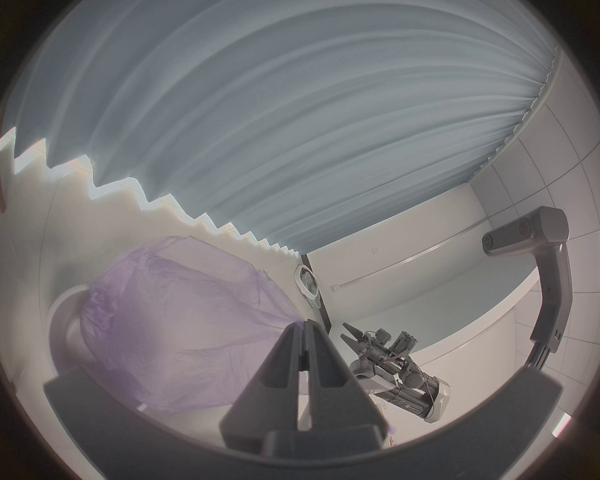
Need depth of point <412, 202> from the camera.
1.529 meters
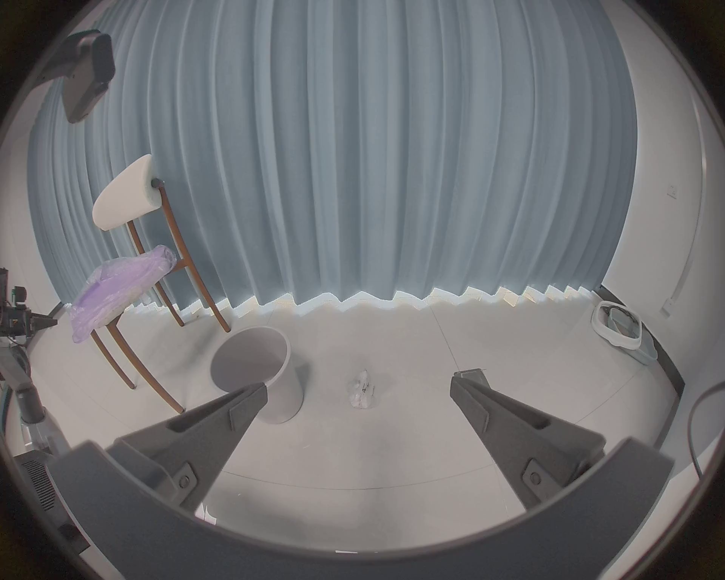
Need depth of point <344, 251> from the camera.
0.784 meters
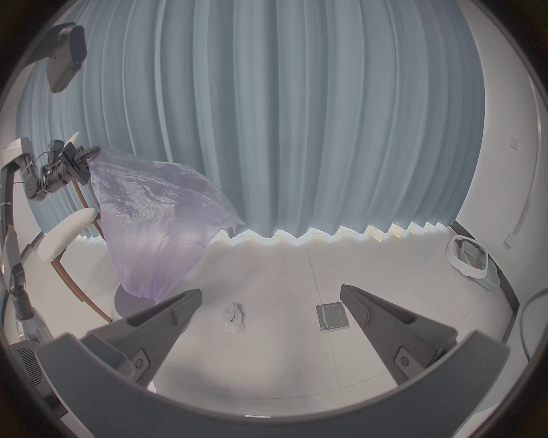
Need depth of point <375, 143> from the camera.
0.525 meters
